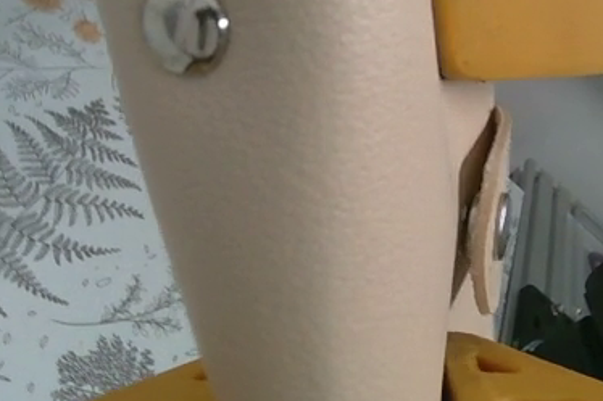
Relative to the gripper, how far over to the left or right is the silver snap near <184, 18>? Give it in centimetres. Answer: 1.4 cm left, more or less.
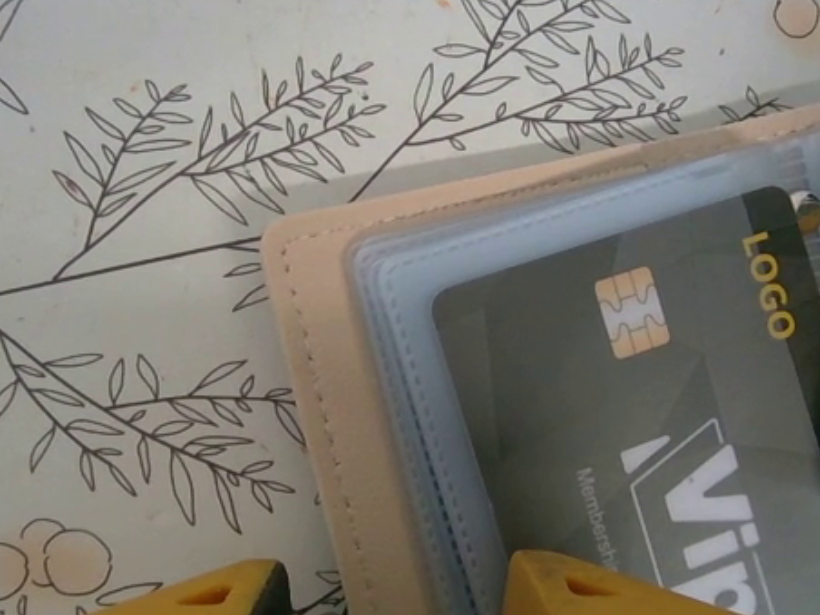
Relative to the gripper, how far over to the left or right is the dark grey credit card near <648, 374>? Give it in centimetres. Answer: 3.4 cm right, more or less.
